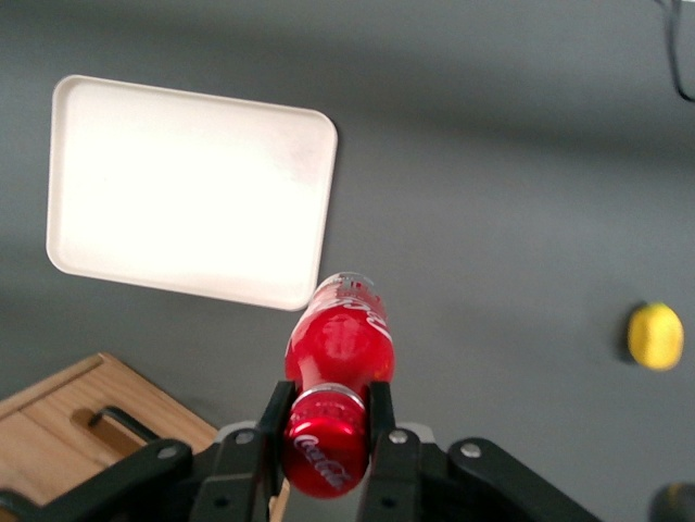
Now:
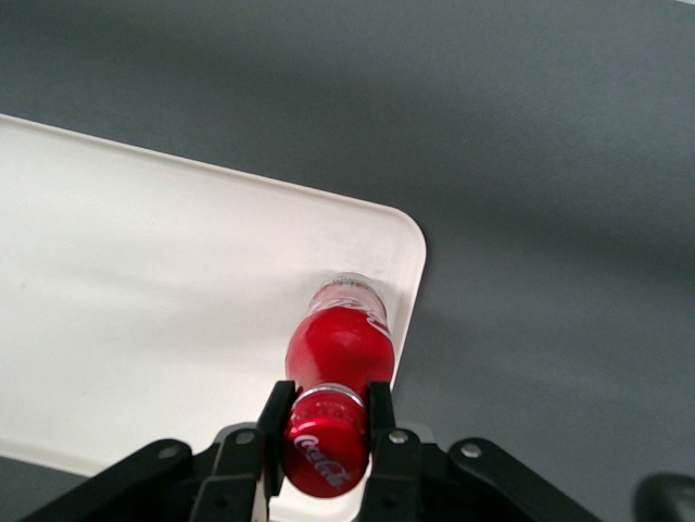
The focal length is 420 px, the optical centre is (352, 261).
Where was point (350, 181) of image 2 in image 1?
[288, 98]
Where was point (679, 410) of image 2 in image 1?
[497, 221]
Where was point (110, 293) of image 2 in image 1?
[155, 178]
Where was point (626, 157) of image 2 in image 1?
[450, 69]
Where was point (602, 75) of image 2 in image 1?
[431, 20]
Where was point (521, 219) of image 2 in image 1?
[391, 112]
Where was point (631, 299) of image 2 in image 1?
[462, 155]
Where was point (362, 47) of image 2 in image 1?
[287, 17]
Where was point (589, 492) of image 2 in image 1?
[448, 276]
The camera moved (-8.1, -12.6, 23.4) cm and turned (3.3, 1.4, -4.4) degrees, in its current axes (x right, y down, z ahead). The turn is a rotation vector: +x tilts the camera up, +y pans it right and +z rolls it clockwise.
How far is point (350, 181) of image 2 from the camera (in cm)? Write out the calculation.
Match in image 1: (288, 98)
Lens distortion: small
Corrected for the turn = (288, 98) rotated by (-3.3, -1.4, 4.4) degrees = (290, 120)
Shift in y = 120 - 181 = -61 px
Pixels from centre = 120 - 261 = -141 px
Depth = (focal length * move down - pixels from centre * move ahead) / shift = (420 * (-12.6) - (-141) * 23.4) / (-61) = (-5292 - (-3299.4)) / (-61) = -1992.6 / (-61) = 32.7 cm
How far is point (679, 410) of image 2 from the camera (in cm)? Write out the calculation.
Match in image 1: (497, 221)
Lens distortion: small
Corrected for the turn = (497, 221) rotated by (-3.3, -1.4, 4.4) degrees = (487, 256)
Shift in x = 487 - 679 = -192 px
Pixels from centre = 487 - 352 = 135 px
Depth = (focal length * move right - pixels from centre * move ahead) / shift = (420 * (-8.1) - 135 * 23.4) / (-192) = (-3402 - 3159) / (-192) = -6561 / (-192) = 34.2 cm
